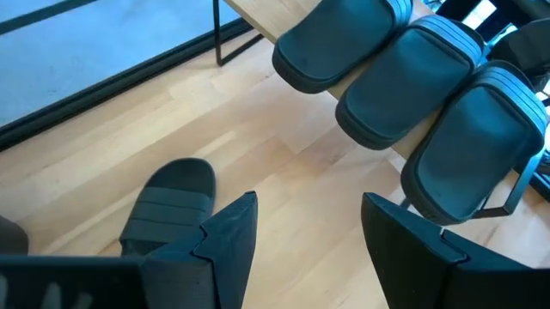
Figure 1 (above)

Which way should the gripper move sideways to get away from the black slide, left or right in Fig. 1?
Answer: left
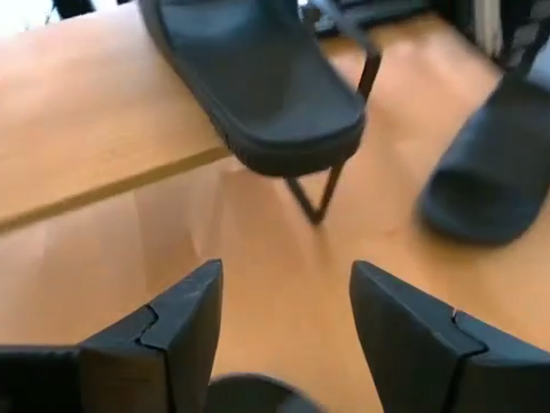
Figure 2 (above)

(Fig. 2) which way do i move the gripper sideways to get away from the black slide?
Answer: left
